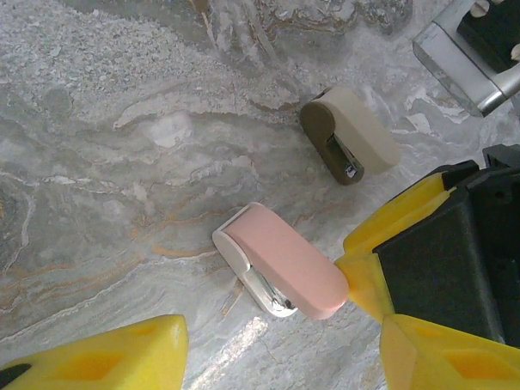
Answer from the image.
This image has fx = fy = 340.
1. how far ahead of the gripper tips is the stapler seen at (352,142) along its axis
Roughly 139 mm
2. Is it a move to the right to line the TCP up with the stapler seen at (352,142)? Write 1 for yes and 0 for no.
1
3. Along the gripper frame's vertical axis, how far is the stapler seen at (352,142) from where the gripper points?
Up: 17 mm
